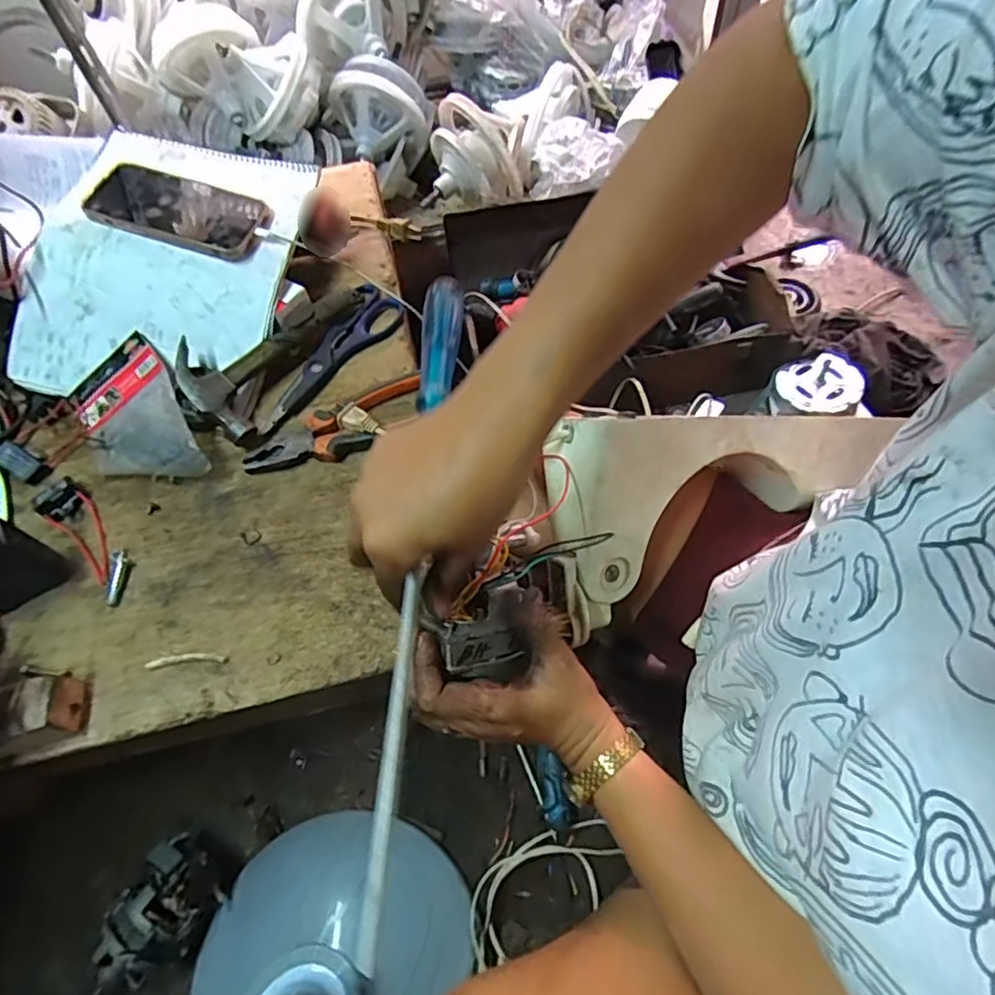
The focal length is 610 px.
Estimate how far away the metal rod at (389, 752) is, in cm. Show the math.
Opposite edges: (417, 570), (363, 978)
Actual size across the line of sight ≈ 18.1 cm
Apparent size = sqrt((417 - 363)^2 + (978 - 570)^2) = 412 px
Distance from the camera = focal length * actual size / apparent size = 610 * 18.1 / 412 = 26.8 cm
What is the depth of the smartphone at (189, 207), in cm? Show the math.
Opposite edges: (96, 186), (262, 236)
Actual size across the line of sight ≈ 17.2 cm
Apparent size = sqrt((262 - 96)^2 + (236 - 186)^2) = 173 px
Distance from the camera = focal length * actual size / apparent size = 610 * 17.2 / 173 = 60.6 cm
